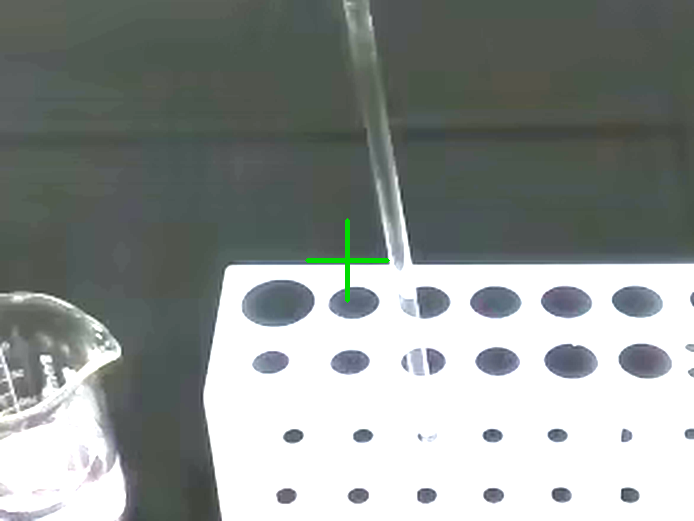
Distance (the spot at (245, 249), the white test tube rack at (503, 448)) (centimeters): 22.5
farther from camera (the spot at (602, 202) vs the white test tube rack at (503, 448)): spot at (602, 202)
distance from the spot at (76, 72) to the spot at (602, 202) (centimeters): 32.2
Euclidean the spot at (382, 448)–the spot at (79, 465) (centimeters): 12.0
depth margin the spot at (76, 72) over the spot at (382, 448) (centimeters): 29.5
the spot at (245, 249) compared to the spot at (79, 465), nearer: spot at (79, 465)
